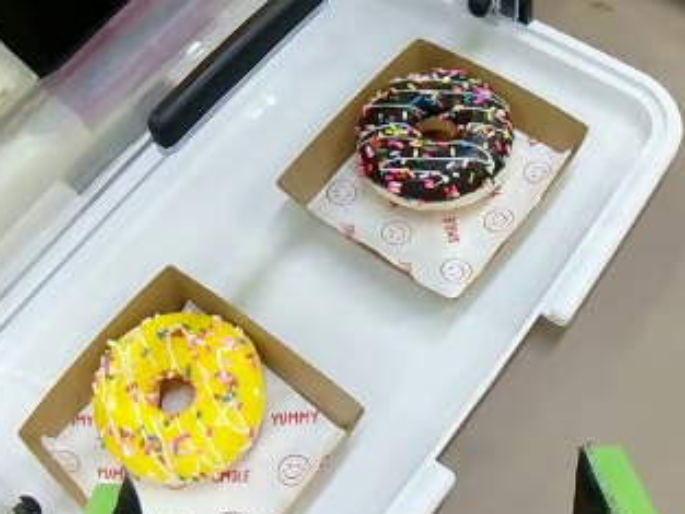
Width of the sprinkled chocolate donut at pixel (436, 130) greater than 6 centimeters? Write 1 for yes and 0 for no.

1

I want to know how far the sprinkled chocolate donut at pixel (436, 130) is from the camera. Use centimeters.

Estimated at 45.6 centimeters.

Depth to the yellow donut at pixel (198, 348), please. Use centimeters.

Roughly 40.8 centimeters.

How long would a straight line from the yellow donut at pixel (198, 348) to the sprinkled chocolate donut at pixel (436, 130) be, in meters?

About 0.185 meters apart.

